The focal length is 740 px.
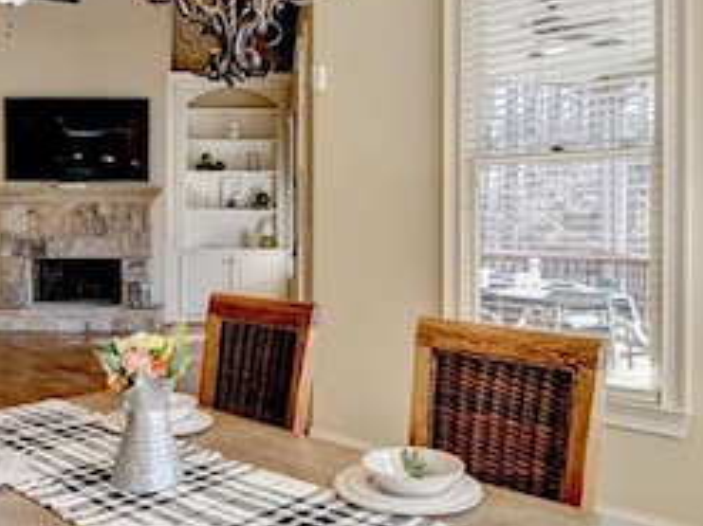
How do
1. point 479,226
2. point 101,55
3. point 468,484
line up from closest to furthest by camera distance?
point 468,484 < point 479,226 < point 101,55

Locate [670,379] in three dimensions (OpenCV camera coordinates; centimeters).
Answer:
(105, 38, 257)

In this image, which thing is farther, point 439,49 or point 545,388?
point 439,49

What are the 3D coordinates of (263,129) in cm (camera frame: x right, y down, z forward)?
(-105, -157, 852)

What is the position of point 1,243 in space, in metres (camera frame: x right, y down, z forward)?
(-3.82, -0.23, 7.87)

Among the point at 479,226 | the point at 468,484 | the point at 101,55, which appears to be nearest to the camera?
the point at 468,484

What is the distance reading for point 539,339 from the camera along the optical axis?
1.63m

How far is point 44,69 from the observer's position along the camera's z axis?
25.5ft

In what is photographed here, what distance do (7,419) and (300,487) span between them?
89 cm

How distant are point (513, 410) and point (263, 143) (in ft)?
23.6

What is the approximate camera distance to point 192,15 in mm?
1892

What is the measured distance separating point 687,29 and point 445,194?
3.49 feet

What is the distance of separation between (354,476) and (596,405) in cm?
51

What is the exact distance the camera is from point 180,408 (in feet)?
6.27

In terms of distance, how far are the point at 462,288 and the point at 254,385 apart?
3.95 feet

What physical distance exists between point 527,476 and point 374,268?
1.80 m

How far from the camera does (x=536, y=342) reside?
64.3 inches

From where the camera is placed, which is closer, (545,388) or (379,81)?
(545,388)

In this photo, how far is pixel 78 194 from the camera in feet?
25.8

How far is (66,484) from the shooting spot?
1465 mm

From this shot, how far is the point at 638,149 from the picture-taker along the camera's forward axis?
260 cm

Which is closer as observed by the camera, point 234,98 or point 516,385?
point 516,385

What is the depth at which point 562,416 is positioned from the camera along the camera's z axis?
158cm
